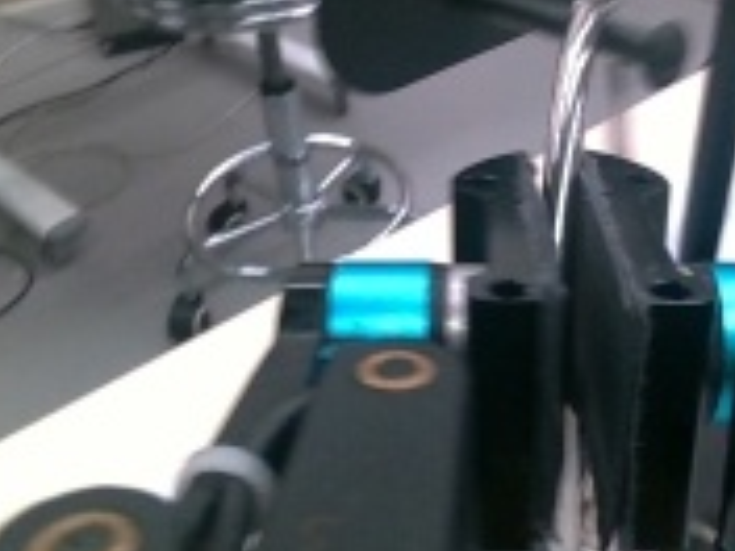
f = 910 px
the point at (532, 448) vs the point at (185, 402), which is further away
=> The point at (185, 402).
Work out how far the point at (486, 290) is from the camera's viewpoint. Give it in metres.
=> About 0.084 m.
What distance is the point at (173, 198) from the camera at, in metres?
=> About 1.548 m.
